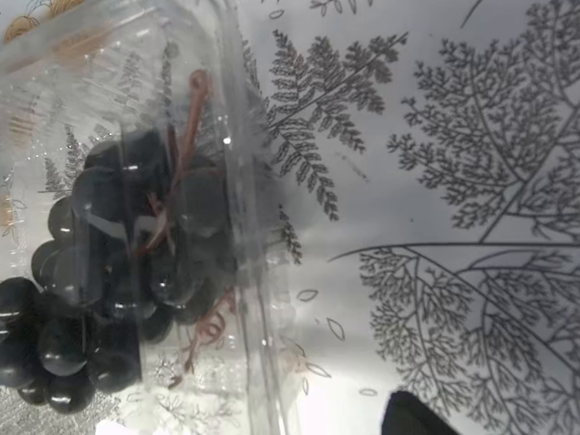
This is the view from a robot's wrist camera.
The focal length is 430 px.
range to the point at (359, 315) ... 145 mm
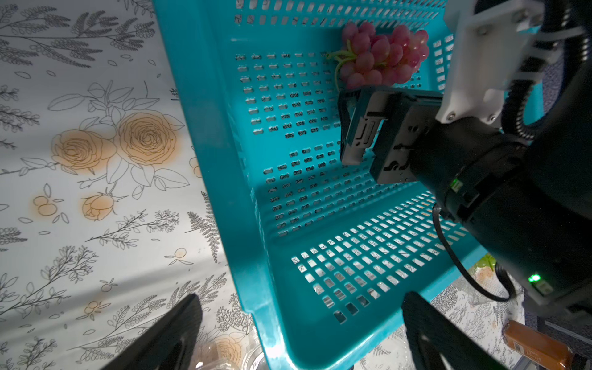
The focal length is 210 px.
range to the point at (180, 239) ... 177 mm
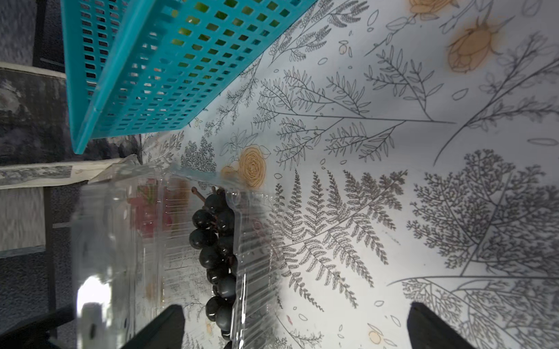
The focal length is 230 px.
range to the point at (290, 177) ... 191 mm
